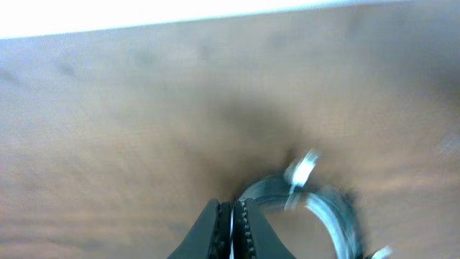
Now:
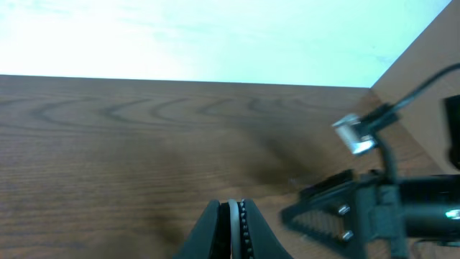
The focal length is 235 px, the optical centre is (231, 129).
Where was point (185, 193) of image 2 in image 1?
[252, 169]
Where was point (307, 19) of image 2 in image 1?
out of view
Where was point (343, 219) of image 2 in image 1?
moved
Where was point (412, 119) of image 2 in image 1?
out of view
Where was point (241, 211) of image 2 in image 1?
on the gripper
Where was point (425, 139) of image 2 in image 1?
out of view
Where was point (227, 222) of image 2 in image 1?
on the gripper
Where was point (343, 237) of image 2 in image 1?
moved
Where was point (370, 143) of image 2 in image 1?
moved
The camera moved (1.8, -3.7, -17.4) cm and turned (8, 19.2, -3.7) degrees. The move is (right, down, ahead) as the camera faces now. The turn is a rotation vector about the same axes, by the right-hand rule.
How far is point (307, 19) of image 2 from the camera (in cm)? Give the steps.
In image 1: out of view, so can't triangulate
Depth by eye ≈ 56.0 cm
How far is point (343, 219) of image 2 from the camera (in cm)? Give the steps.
In image 1: it moved, so can't triangulate
Depth by eye ≈ 19.6 cm
